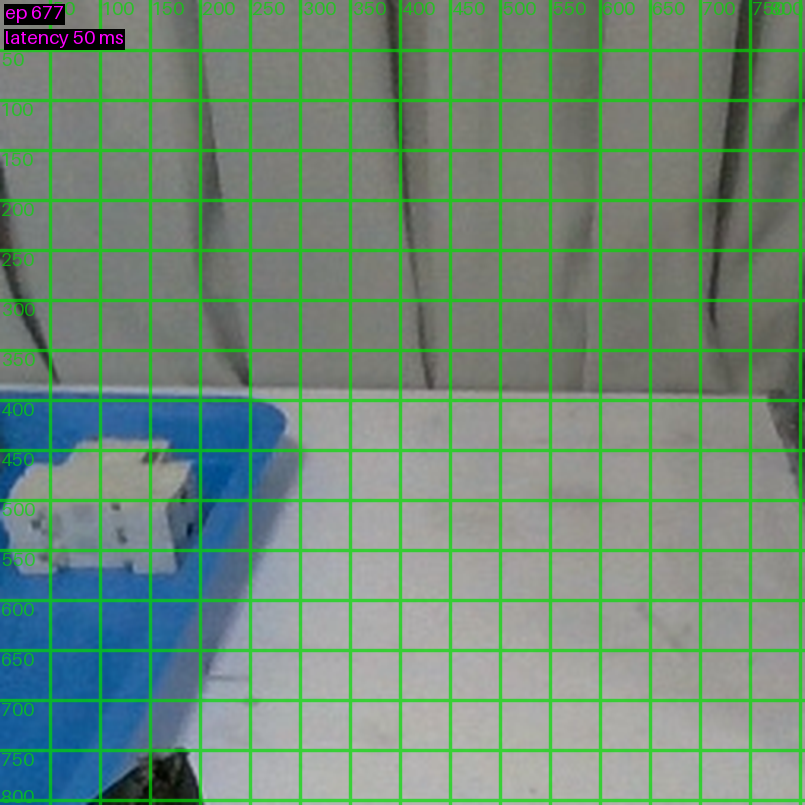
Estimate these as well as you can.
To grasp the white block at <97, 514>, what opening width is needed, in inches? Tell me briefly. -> A grasp on the white block at <97, 514> requires a jaw opening of about 3.3 inches.
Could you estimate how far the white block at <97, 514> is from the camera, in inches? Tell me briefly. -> Relative to the camera, the white block at <97, 514> sits at a depth of 22.3 inches.
